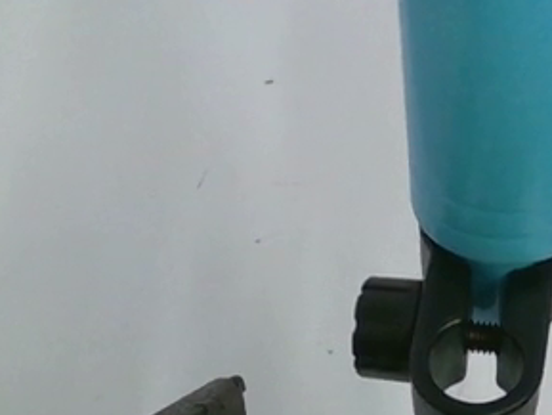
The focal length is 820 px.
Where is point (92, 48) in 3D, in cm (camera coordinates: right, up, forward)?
(-9.8, 8.8, 51.6)

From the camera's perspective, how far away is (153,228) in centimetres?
43.7

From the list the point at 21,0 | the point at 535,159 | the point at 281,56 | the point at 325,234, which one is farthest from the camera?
the point at 21,0

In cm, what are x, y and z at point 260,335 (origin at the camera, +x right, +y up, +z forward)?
(-0.6, -5.9, 39.1)

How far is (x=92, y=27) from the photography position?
525 mm

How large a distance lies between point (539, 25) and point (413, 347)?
0.174 feet

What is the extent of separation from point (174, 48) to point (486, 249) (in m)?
0.399

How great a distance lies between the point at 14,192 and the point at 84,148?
0.041m

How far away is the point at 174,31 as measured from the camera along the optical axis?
512 mm

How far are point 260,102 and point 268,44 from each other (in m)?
0.042

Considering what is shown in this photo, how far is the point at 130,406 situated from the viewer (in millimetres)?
386

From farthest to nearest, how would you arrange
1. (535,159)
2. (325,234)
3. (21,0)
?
(21,0)
(325,234)
(535,159)

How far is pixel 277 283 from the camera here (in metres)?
0.404

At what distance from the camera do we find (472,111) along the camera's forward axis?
112 mm

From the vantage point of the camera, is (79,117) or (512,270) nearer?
(512,270)

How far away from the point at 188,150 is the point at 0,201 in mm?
96

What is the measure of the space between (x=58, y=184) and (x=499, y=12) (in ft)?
1.274

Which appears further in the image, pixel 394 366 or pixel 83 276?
pixel 83 276

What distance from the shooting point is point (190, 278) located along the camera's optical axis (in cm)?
41.6

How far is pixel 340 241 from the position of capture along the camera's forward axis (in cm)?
41.0

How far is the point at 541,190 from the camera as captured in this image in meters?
0.118

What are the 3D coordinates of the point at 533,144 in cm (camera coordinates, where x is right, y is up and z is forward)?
(3.6, 0.9, 11.3)

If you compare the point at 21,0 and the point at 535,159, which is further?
the point at 21,0
